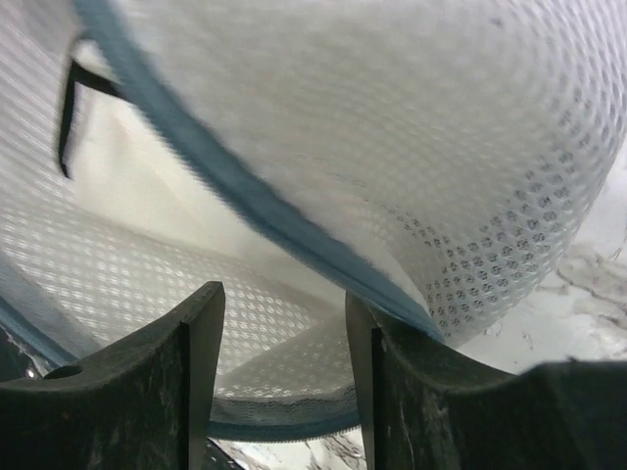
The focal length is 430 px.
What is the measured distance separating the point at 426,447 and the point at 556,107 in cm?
12.4

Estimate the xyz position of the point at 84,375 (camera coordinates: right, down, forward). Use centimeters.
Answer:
(-3.8, 2.4, 6.9)

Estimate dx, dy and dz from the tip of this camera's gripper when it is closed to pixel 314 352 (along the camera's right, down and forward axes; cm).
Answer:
(1.1, 2.3, 0.5)

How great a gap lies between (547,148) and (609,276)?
0.188 feet

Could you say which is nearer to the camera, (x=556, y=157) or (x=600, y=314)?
(x=556, y=157)

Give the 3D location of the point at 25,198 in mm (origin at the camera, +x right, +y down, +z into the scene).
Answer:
(-94, -12, 136)

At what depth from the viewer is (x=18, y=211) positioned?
134mm

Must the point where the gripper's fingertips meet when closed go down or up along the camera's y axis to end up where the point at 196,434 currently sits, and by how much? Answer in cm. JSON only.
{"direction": "down", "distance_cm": 3.1}

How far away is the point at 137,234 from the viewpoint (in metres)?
0.158

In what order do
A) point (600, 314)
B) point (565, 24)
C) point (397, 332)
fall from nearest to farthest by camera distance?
1. point (397, 332)
2. point (565, 24)
3. point (600, 314)

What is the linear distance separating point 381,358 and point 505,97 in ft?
0.328

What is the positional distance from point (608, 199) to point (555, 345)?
6.0cm

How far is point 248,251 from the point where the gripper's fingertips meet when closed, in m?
0.030

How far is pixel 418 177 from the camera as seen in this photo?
142mm

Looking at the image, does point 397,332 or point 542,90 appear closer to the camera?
point 397,332

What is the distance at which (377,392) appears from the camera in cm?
8.8

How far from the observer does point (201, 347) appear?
0.111m

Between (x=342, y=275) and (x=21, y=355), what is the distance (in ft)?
1.217

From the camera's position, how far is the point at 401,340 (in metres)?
0.092

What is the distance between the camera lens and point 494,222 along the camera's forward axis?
142 mm

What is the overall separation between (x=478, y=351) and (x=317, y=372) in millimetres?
78

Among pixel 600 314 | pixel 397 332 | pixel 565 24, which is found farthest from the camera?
pixel 600 314

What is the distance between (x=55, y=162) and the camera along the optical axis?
14.0 cm

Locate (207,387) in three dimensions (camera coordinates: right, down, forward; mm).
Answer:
(-30, 43, 118)

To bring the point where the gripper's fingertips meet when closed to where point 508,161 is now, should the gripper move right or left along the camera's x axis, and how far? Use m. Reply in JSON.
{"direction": "right", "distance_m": 0.076}

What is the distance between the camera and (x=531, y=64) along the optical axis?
0.139 meters
